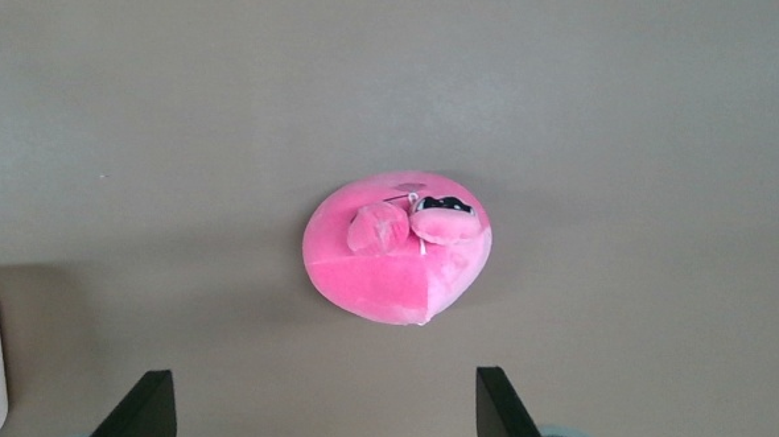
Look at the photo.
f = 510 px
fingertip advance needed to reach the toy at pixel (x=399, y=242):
0.28m.
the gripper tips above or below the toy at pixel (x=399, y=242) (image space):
Below.
